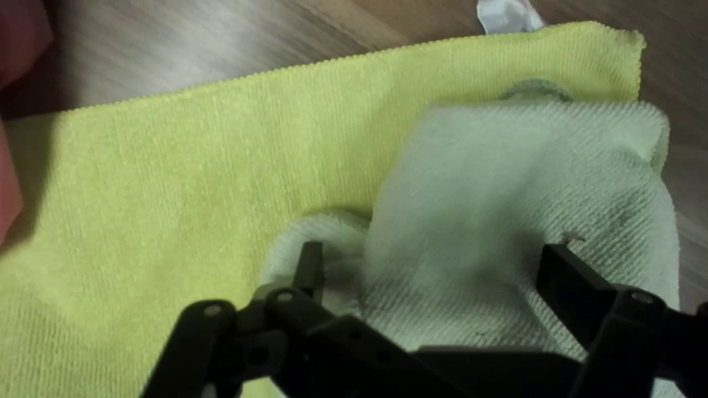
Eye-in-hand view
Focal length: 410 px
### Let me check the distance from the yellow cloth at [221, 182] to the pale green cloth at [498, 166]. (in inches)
4.5 inches.

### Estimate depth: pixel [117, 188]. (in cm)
17.0 centimetres.

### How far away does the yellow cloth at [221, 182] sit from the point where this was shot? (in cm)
17.3 centimetres.

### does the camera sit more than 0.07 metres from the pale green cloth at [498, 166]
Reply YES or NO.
YES.

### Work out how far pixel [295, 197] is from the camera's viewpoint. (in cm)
17.7 centimetres.

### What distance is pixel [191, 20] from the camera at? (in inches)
6.7 inches.

